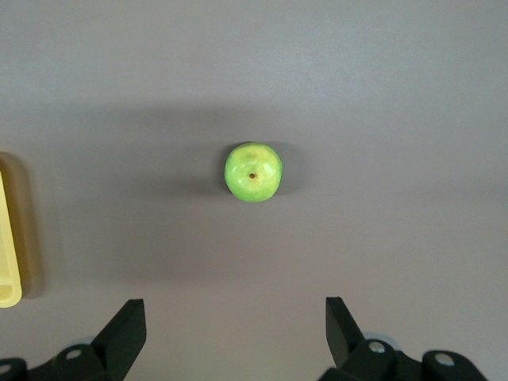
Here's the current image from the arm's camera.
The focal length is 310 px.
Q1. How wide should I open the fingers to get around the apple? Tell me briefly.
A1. Just about 3.0 inches.

